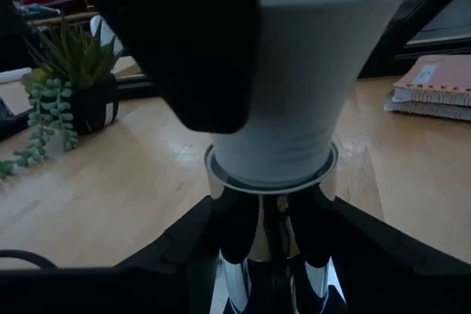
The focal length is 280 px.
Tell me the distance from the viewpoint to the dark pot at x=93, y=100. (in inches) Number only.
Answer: 12.8
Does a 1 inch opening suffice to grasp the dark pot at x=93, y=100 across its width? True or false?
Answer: False.
